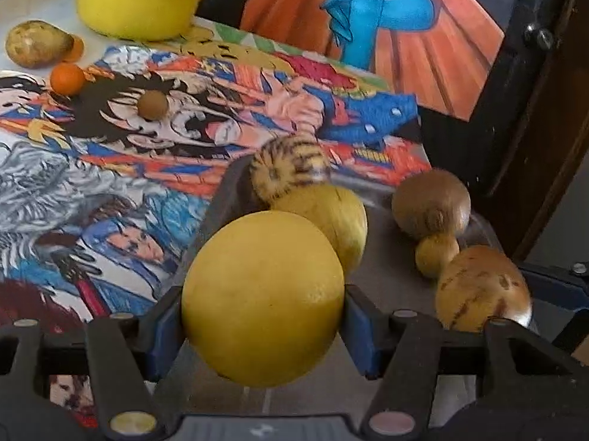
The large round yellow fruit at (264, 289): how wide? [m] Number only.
0.051
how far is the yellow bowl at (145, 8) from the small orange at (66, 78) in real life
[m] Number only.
0.200
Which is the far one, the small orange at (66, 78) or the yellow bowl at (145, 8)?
yellow bowl
